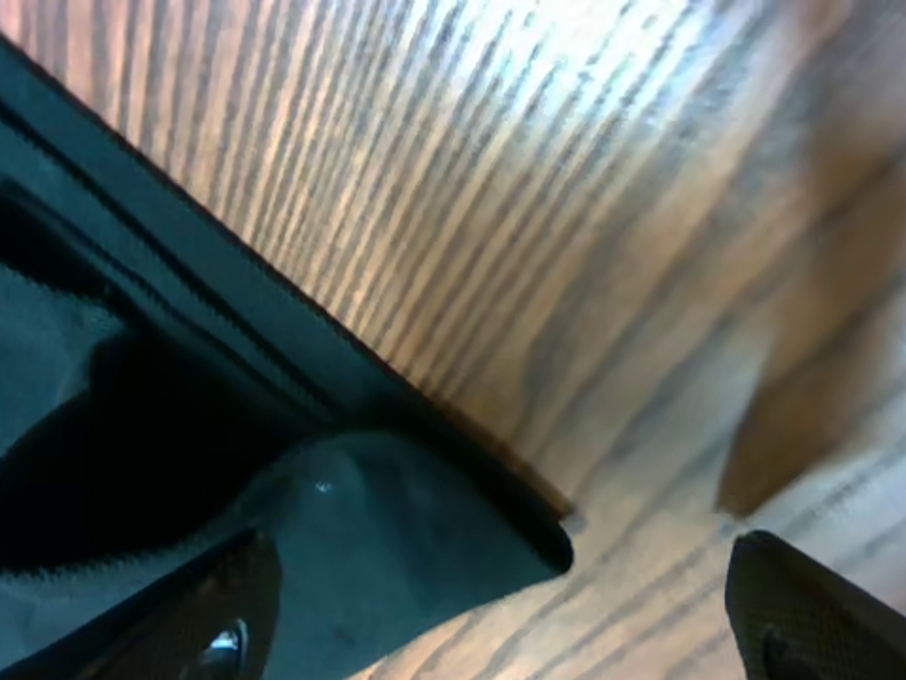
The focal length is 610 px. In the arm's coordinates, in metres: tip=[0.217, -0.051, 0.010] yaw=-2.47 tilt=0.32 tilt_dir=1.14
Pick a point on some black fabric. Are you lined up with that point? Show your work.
Black fabric: pixel (150, 408)
Where the gripper would land: (534, 469)
Offset right in the picture ≈ -0.088 m
Offset up in the picture ≈ -0.006 m, after correcting for the viewing angle (in raw pixels, the point is above the landing spot)
Picture right, in the arm's axes = (cos(yaw), sin(yaw)) = (cos(-2.47), sin(-2.47)) = (-0.783, -0.622)
Picture up, in the arm's axes = (-sin(yaw), cos(yaw)) = (0.622, -0.783)
Move = offset right * picture right + offset up * picture up = -0.088 * (-0.783, -0.622) + (-0.006) * (0.622, -0.783) = (0.065, 0.059) m
New position = tip + move = (0.217, -0.051) + (0.065, 0.059) = (0.282, 0.008) m
Length of the move = sqrt(0.065^2 + 0.059^2) = 0.088 m
Lined up (within 0.02 m)? 0.088 >= 0.02, so no
